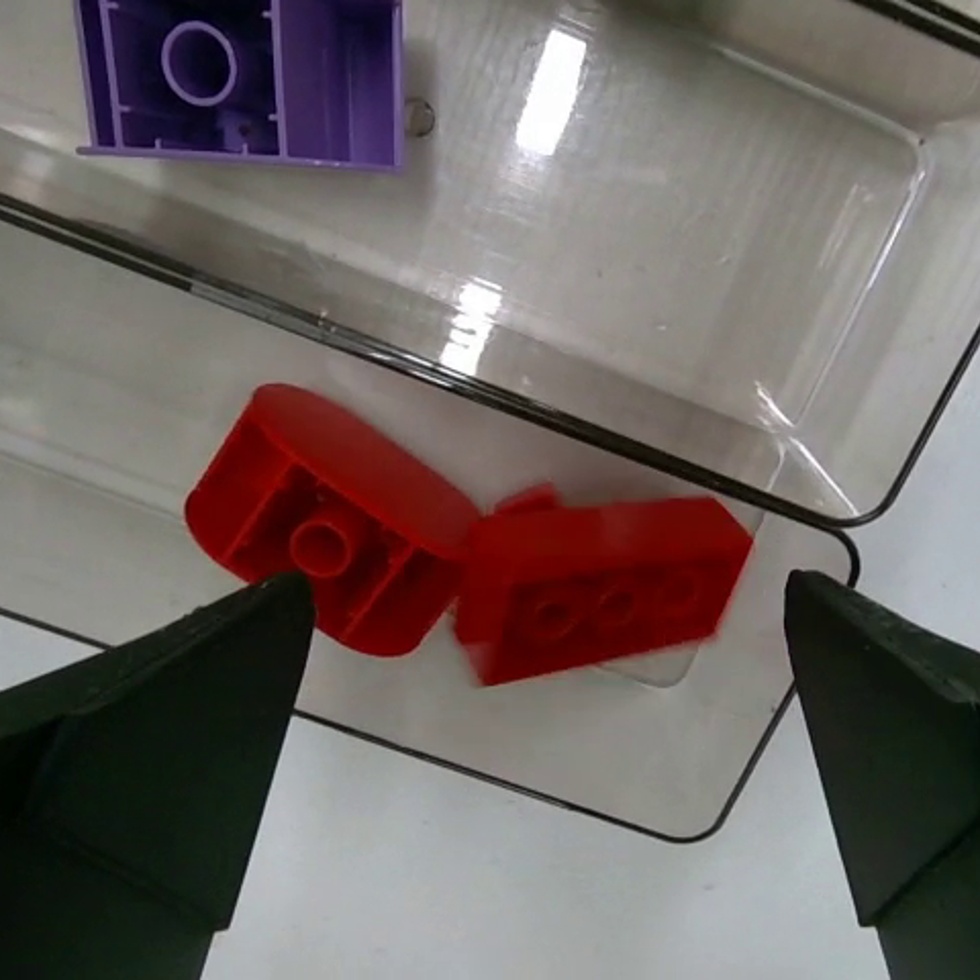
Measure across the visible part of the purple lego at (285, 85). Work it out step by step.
Real size ≈ 6.0 cm
Edges: (86, 85), (401, 85)
Size in the image = 401 − 86 = 315 px
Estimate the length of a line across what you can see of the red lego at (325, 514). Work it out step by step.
Real size ≈ 5.9 cm
Edges: (223, 448), (452, 597)
Size in the image = √((452 − 223)² + (597 − 448)²) = 273 px
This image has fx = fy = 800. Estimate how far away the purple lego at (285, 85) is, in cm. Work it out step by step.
Depth = focal length × real size / size in the image = 800 × 6.0 / 315 = 15.2 cm
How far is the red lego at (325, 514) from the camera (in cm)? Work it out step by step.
Depth = focal length × real size / size in the image = 800 × 5.9 / 273 = 17.3 cm
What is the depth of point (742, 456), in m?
0.20
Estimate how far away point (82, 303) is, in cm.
19.5
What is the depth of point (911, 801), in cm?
9.5
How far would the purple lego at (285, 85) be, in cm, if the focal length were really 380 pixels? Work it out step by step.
Depth = focal length × real size / size in the image = 380 × 6.0 / 315 = 7.2 cm
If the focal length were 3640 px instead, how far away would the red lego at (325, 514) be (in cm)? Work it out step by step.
Depth = focal length × real size / size in the image = 3640 × 5.9 / 273 = 78.7 cm
